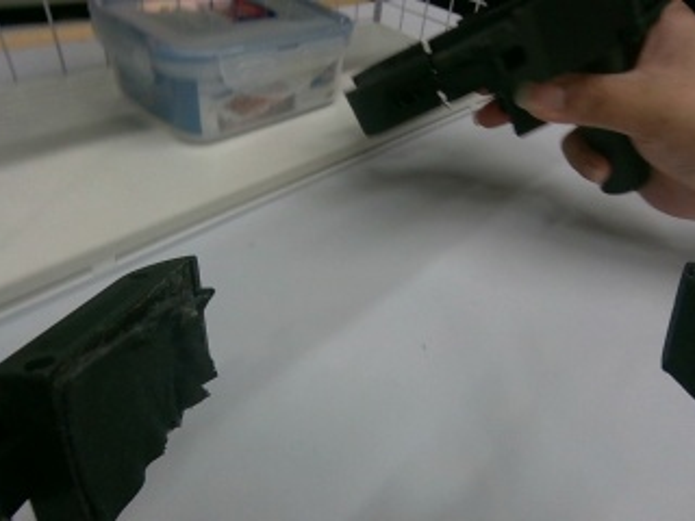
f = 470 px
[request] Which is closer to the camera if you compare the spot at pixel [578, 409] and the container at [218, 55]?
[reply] the spot at pixel [578, 409]
